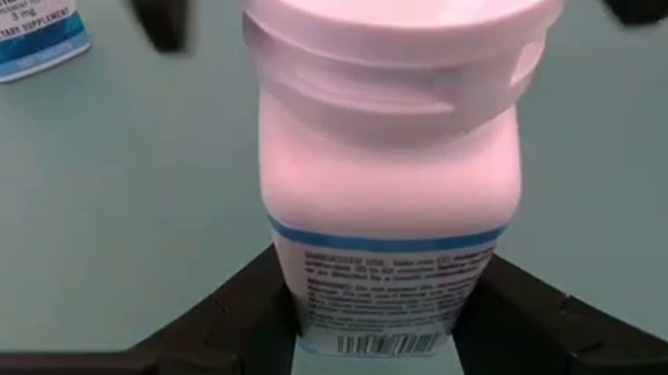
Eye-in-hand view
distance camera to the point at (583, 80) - 233 mm
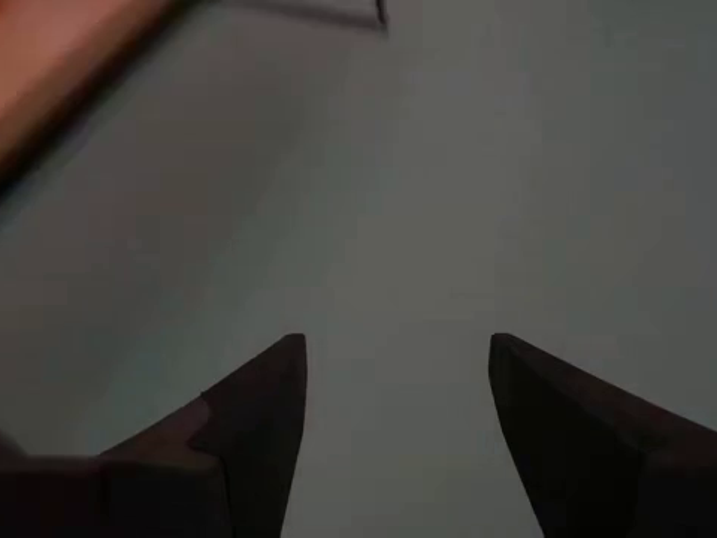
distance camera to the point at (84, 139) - 417 mm
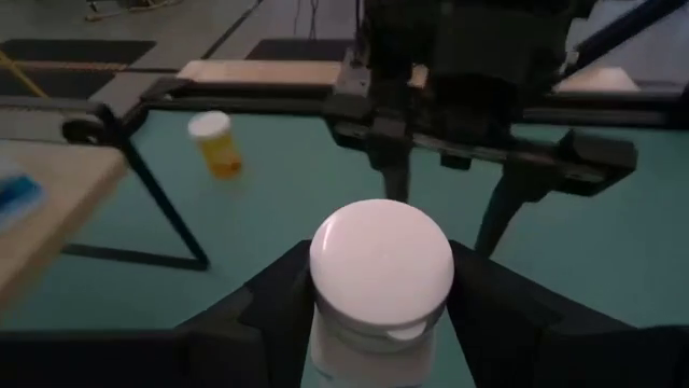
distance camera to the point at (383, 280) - 85 mm
